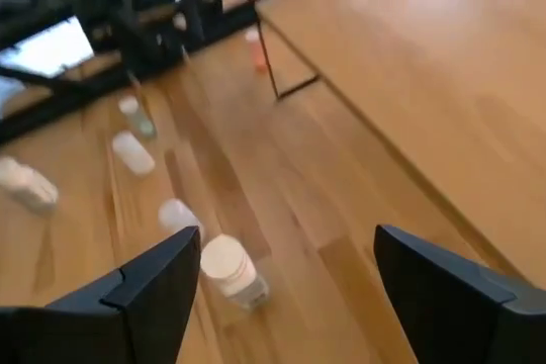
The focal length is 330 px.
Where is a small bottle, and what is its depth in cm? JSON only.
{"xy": [229, 269], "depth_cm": 27.7}
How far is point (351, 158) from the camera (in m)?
0.412
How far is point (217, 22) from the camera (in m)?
0.661
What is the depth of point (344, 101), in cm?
27.3
